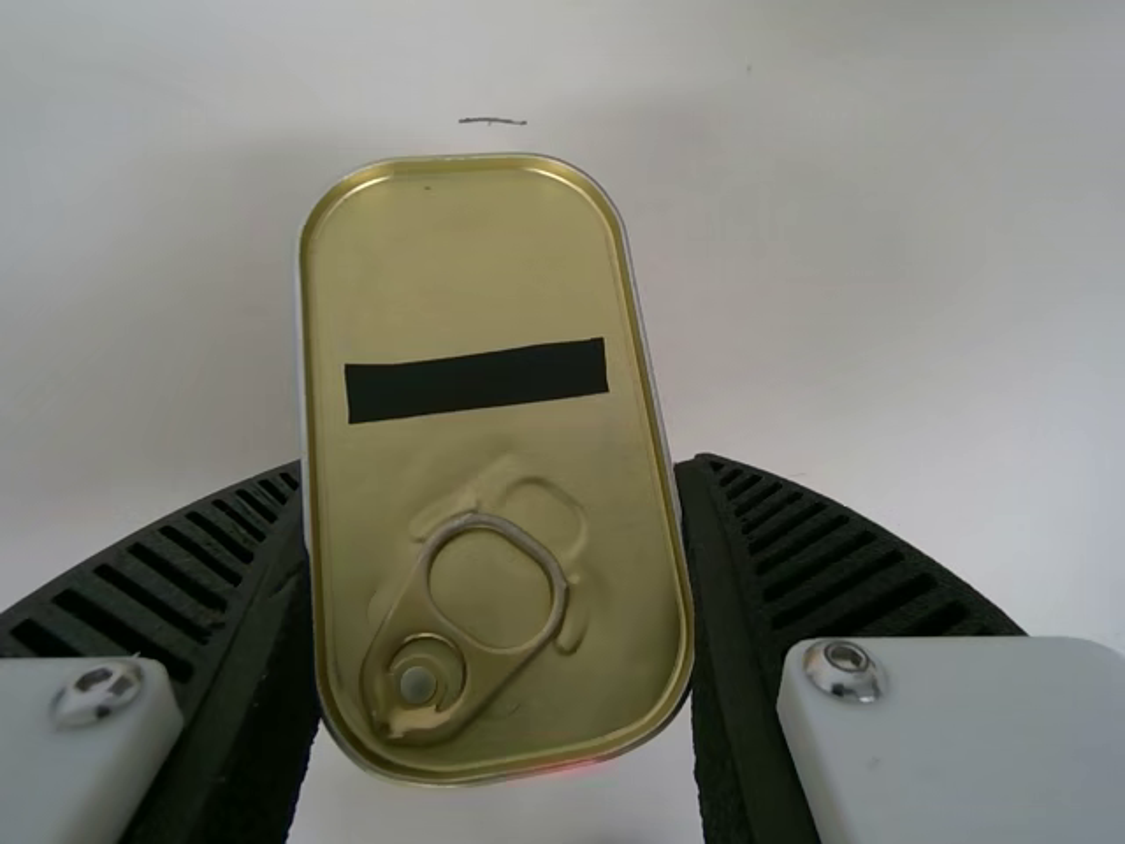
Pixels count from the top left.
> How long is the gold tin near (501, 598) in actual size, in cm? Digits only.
9.6
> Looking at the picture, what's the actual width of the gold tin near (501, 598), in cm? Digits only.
5.4
